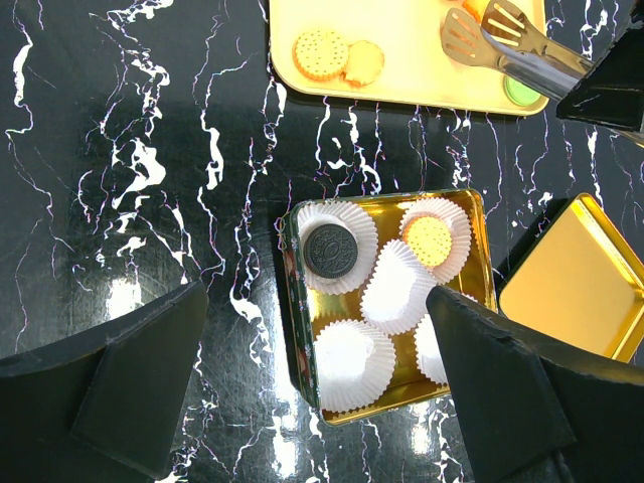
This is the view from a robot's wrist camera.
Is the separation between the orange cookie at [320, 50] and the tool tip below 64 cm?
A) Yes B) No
A) Yes

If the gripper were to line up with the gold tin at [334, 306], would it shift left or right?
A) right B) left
A) right

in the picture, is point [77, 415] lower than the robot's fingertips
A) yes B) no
A) yes

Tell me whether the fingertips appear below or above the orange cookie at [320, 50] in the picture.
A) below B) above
A) below

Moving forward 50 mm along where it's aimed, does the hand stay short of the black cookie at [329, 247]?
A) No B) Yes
B) Yes

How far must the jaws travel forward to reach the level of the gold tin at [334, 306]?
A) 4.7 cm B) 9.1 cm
B) 9.1 cm

